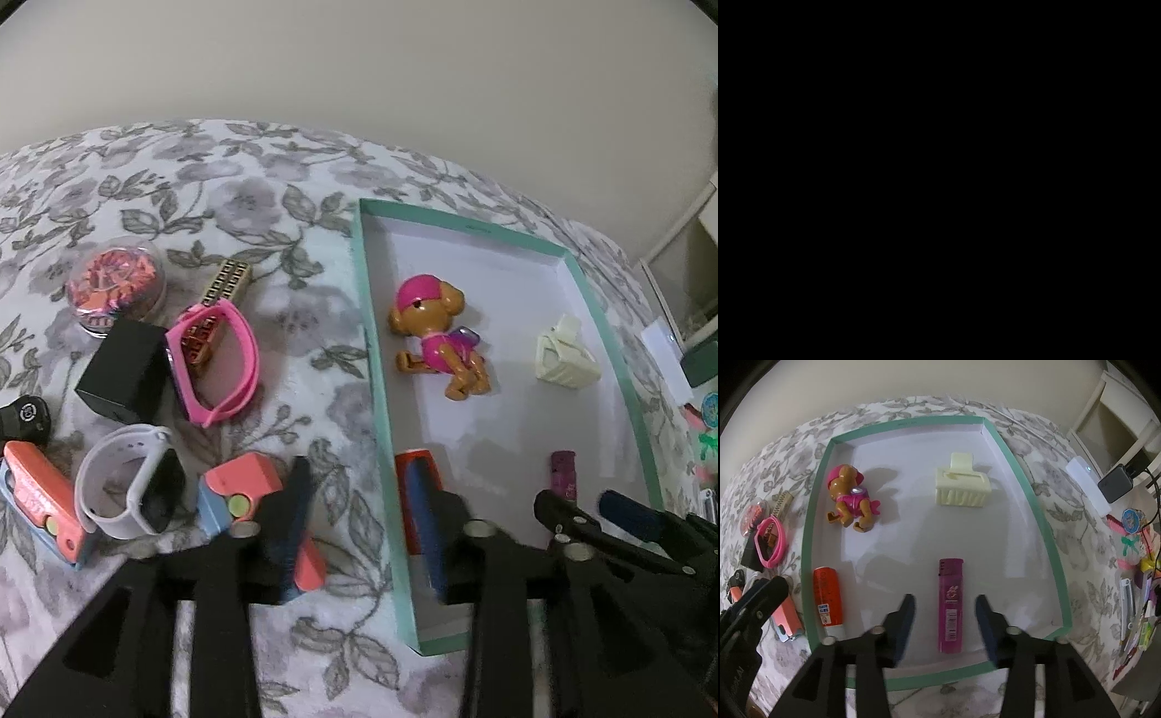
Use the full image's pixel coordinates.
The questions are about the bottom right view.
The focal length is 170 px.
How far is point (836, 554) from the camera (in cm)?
14.4
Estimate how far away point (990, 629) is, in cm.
7.8
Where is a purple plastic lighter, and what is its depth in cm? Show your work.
Position in the image: (951, 605)
Opposite edges: (938, 606), (962, 606)
Span in the image = 962 − 938 = 24 px
Real span ≈ 1.9 cm
Distance from the camera = focal length × real span ÷ span in the image = 170 × 1.9 ÷ 24 = 13.5 cm
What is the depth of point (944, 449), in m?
0.19
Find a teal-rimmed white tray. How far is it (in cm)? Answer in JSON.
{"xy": [810, 513], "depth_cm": 13.0}
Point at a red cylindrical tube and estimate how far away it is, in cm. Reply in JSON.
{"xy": [827, 601], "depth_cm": 11.3}
